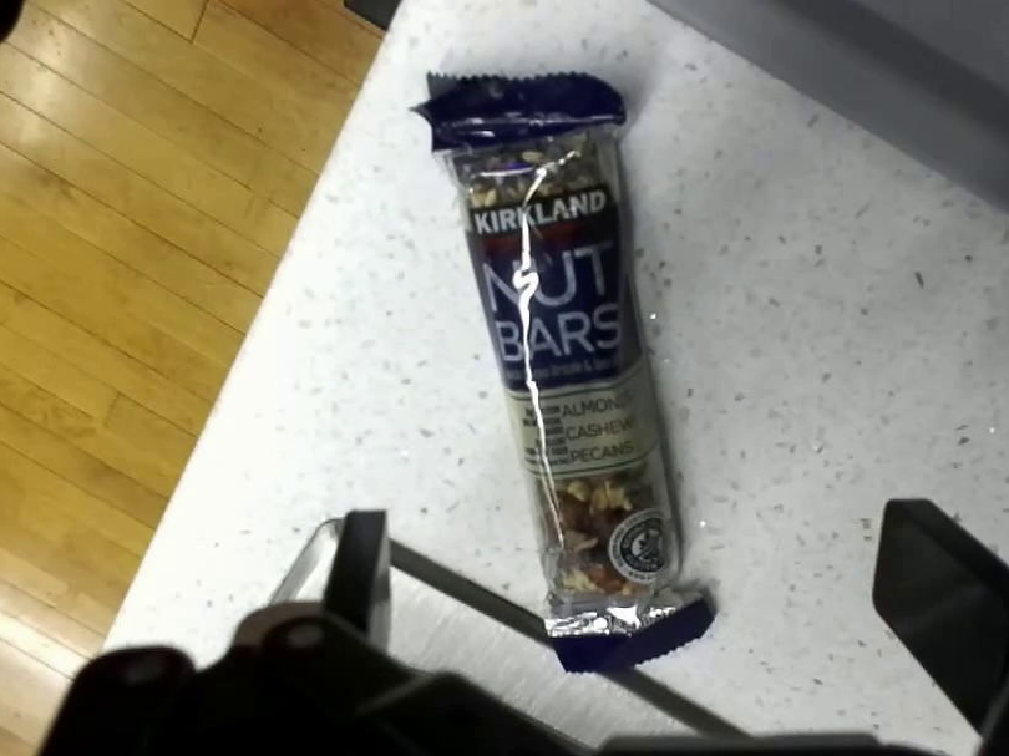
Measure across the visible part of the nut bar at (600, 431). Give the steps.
Physical size: about 15.5 cm
Endpoints: (511, 77), (657, 657)
Size in pixels = sqrt((657 - 511)^2 + (657 - 77)^2) = 598 px
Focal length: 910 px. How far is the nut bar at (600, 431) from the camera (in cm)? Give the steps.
Depth = focal length * physical size / size in pixels = 910 * 15.5 / 598 = 23.6 cm
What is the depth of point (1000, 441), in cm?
22.5
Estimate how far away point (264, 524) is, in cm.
27.3
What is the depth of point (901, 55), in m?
0.19
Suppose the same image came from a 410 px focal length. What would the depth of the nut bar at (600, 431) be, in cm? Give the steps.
Depth = focal length * physical size / size in pixels = 410 * 15.5 / 598 = 10.6 cm
